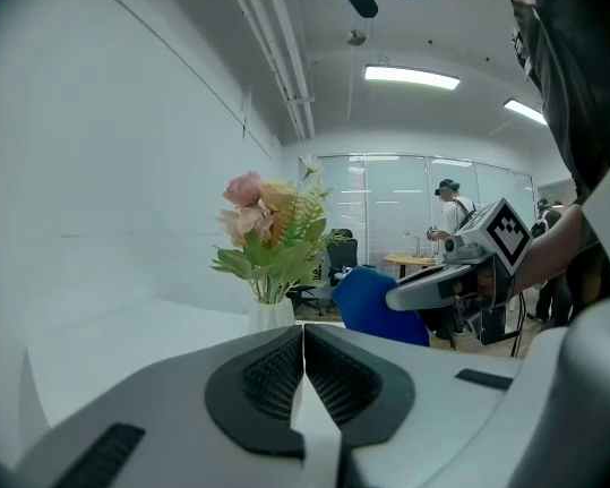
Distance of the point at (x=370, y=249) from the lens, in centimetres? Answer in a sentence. In this image, the depth of the point at (x=370, y=249) is roughly 259.1 centimetres.
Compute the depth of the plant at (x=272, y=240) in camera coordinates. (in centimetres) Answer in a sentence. The plant at (x=272, y=240) lies at roughly 16.9 centimetres from the camera.
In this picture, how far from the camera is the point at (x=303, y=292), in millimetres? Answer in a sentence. Along the camera's viewing axis, the point at (x=303, y=292) is 2581 millimetres out.
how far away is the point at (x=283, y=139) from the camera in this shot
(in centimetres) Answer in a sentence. From the lens, the point at (x=283, y=139) is about 270.7 centimetres away.
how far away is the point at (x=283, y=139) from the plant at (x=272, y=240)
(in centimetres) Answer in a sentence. The Euclidean distance from the plant at (x=272, y=240) to the point at (x=283, y=139) measures 314.6 centimetres.
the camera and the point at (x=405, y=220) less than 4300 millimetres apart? Yes
